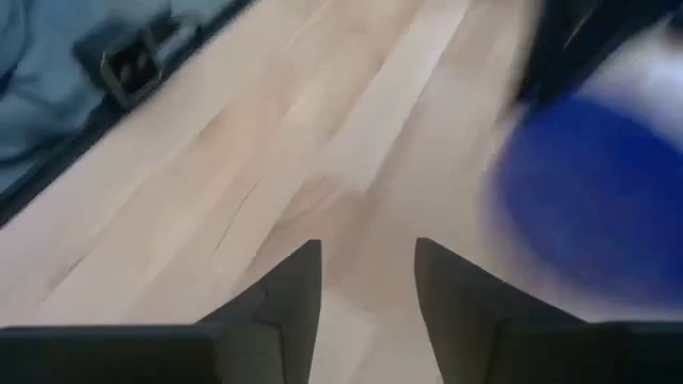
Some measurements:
Please give distance of the spot at pixel <350, 80> from the spot at pixel <346, 94>. Measure in centimeters. Round it. 2cm
From the camera, how far is the spot at pixel <346, 94>, in centimeters? Round it. 31cm
For this image, determine the depth of the spot at pixel <56, 288>. Measure in centimeters. Round it. 21cm
Which would the camera see as farther away: the spot at pixel <424, 300> or the spot at pixel <423, 134>? the spot at pixel <423, 134>
